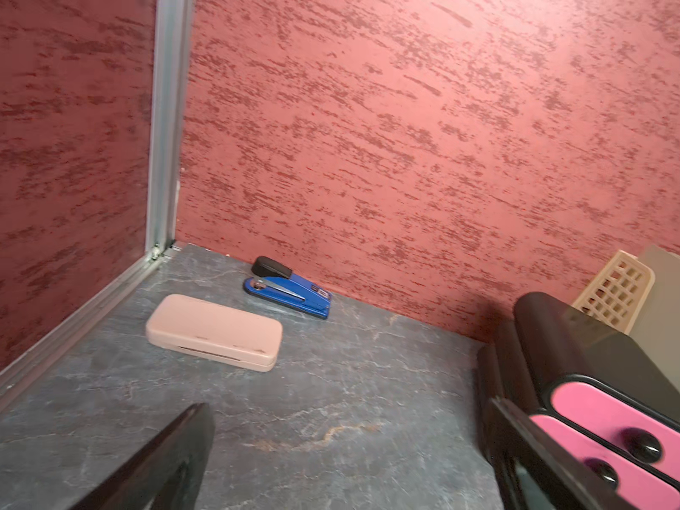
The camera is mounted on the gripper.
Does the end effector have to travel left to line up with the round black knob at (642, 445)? no
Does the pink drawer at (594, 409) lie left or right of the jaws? right
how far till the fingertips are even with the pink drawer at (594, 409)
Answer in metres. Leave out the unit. 0.151
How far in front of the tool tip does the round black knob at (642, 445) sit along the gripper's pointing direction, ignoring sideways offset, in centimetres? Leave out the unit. 12.0
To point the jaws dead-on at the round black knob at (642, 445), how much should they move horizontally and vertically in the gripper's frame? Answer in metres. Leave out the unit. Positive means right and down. 0.308, 0.216
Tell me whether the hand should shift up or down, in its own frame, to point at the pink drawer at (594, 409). down
